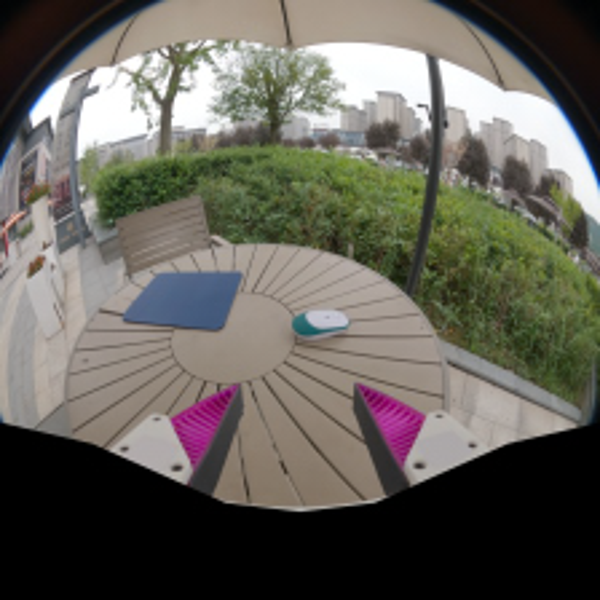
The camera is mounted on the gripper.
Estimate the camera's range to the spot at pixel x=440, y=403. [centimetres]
Maybe 29.1 centimetres.
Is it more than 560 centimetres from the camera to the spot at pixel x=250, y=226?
no
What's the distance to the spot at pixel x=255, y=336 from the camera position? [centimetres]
40.7 centimetres from the camera.
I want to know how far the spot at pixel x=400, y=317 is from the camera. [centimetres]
I'd estimate 46.0 centimetres.
